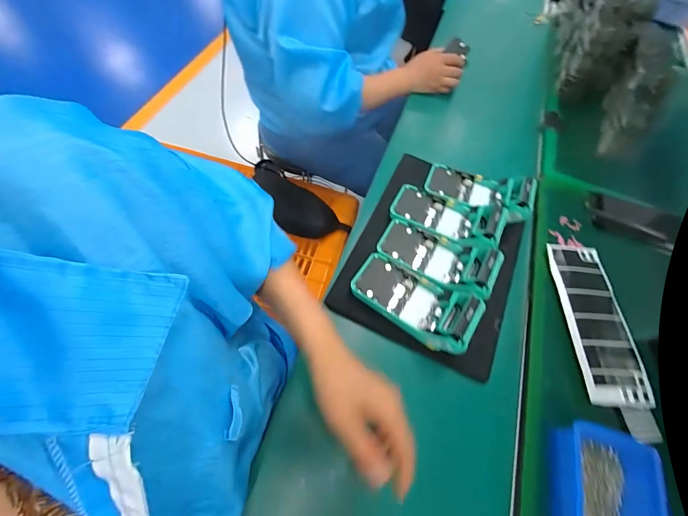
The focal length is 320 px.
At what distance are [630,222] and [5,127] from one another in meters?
0.803

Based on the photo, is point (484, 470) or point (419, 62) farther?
point (419, 62)

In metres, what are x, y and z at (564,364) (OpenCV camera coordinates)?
(0.311, 0.151, 0.446)

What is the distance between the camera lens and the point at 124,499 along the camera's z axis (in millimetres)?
156

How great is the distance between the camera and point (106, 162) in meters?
0.173

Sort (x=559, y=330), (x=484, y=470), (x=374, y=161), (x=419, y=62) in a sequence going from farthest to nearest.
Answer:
(x=374, y=161)
(x=419, y=62)
(x=484, y=470)
(x=559, y=330)

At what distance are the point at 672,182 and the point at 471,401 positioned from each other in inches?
41.68

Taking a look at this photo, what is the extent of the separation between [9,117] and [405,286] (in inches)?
16.42

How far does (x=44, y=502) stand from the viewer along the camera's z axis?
6.00 inches

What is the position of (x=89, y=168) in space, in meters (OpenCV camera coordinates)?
(-0.134, -0.047, 0.165)

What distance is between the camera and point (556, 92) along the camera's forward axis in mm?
755

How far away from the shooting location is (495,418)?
67.4 cm

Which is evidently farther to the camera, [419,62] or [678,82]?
[678,82]

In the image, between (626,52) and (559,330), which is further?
(626,52)

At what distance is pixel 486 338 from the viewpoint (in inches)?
18.22

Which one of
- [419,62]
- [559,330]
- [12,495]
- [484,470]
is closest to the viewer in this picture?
[12,495]

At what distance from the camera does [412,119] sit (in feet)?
2.285

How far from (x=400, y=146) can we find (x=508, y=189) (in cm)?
23.7

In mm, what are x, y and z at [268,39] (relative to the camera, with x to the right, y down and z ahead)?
(-133, -386, 557)

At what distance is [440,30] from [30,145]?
1.275 meters

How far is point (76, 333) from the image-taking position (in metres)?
0.142

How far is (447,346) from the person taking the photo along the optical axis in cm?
40.0

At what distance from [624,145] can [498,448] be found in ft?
3.678
